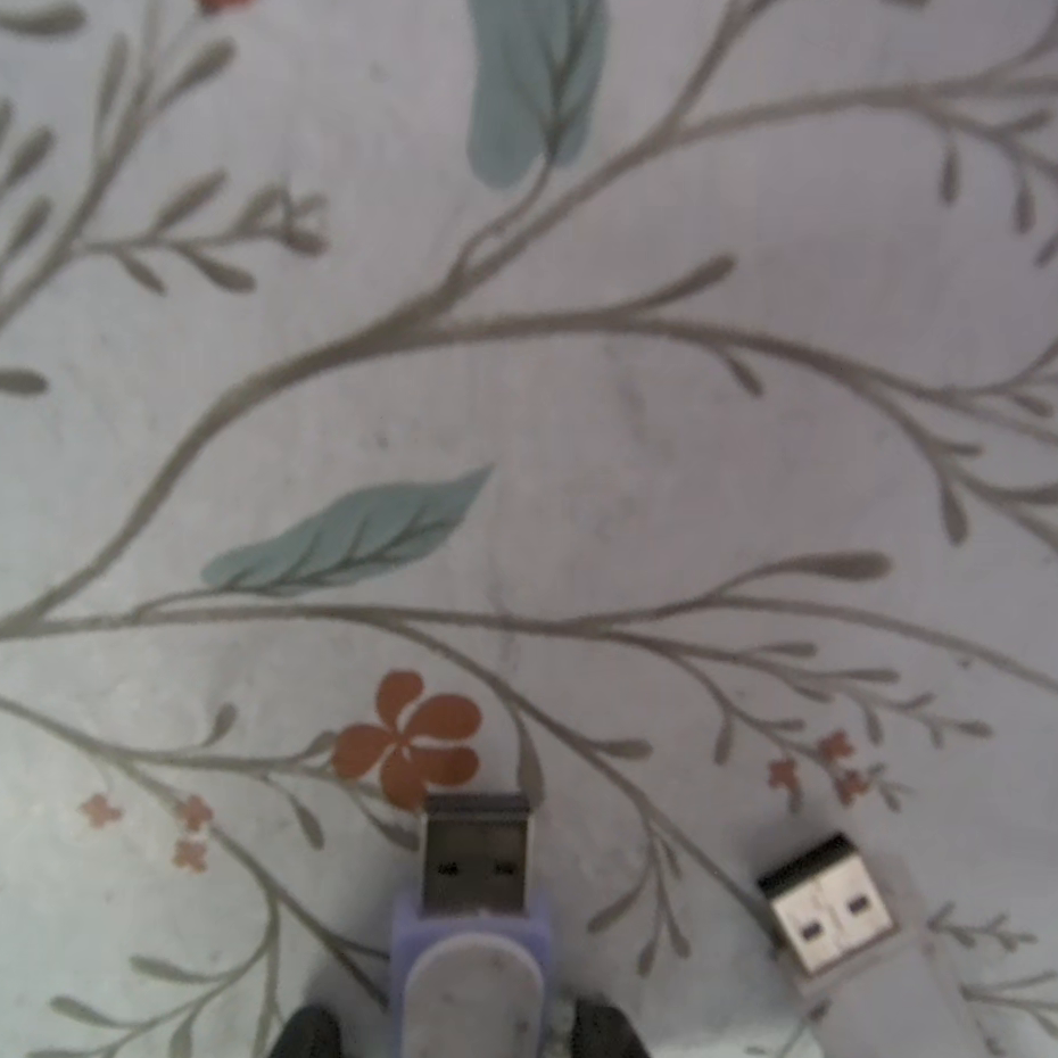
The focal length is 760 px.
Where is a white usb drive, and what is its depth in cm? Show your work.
Position in the image: (864, 963)
Endpoints: (824, 1047), (958, 986)
Apparent size = √((958 − 824)² + (1047 − 986)²) = 147 px
Physical size ≈ 1.7 cm
Distance from the camera = focal length × physical size ÷ apparent size = 760 × 1.7 ÷ 147 = 8.8 cm
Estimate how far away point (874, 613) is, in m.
0.084
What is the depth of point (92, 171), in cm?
6.6
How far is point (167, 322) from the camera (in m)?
0.070
